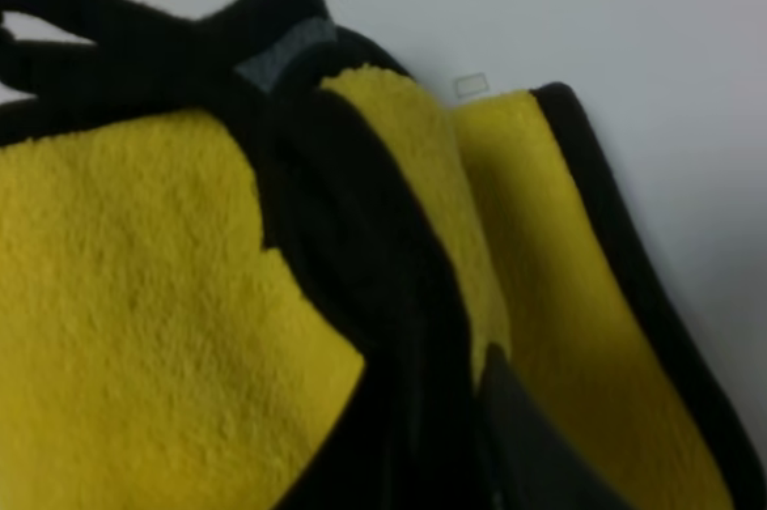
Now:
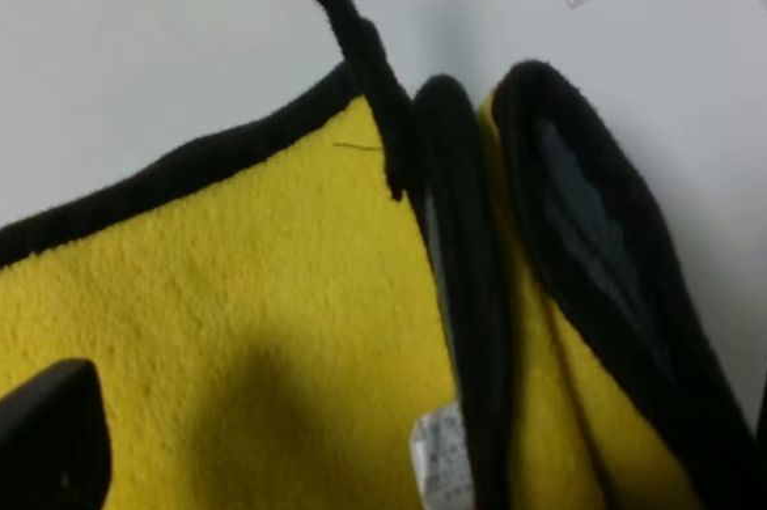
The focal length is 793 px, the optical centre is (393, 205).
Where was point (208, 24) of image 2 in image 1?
out of view
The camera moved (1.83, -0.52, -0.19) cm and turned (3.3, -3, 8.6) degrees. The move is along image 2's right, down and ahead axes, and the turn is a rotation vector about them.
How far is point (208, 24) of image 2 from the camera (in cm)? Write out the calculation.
Same point in image 1: out of view, so can't triangulate
Depth ≈ 22.5 cm
